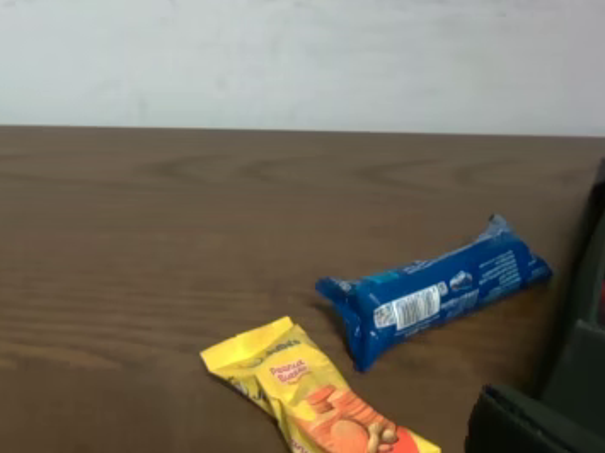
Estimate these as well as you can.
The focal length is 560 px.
Ranking the surface at column 188, row 46 and the surface at column 554, row 399 by distance from the camera, which comes out farther? the surface at column 188, row 46
Straight-line distance, the surface at column 273, row 118 to the surface at column 188, row 46? (Unit: inches) approx. 4.8 in
dist the surface at column 476, row 40 to the surface at column 17, row 297? (Unit: inches) approx. 20.1 in
Please report the distance between the lens and the surface at column 17, row 297. (Unit: inches) approx. 13.5 in
Which one is deeper in the image, the surface at column 346, row 314 or the surface at column 476, row 40? the surface at column 476, row 40
Estimate how far from the lens the surface at column 273, row 118 is. (Unit: inches) approx. 24.3 in
So how far away from us is the surface at column 360, row 162 in this picture? (Unit: inches) approx. 22.5 in
Checking: how far is the surface at column 554, row 399 from the surface at column 360, row 162? (Unit: inches) approx. 12.7 in
